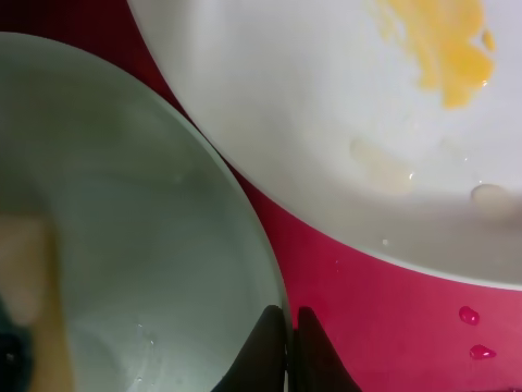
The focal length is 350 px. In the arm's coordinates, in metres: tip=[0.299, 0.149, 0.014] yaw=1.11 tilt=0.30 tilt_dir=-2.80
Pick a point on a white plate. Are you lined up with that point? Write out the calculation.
White plate: at (378, 130)
Going straight down, the gripper lands at: (301, 287)
Gap right in the picture ≈ 0.022 m
Gap up in the picture ≈ 0.051 m
Picture right, in the arm's axes = (cos(yaw), sin(yaw)) = (cos(1.11), sin(1.11)) = (0.445, 0.896)
Picture up, in the arm's axes = (-sin(yaw), cos(yaw)) = (-0.896, 0.445)
Move = gap right × picture right + gap up × picture up = 0.022 × (0.445, 0.896) + 0.051 × (-0.896, 0.445) = (-0.036, 0.042) m
Goal = tip + move = (0.299, 0.149) + (-0.036, 0.042) = (0.263, 0.191) m
Length of the move = √((-0.036)² + 0.042²) = 0.055 m
Lined up (within 0.02 m)? 0.055 ≥ 0.02, so no
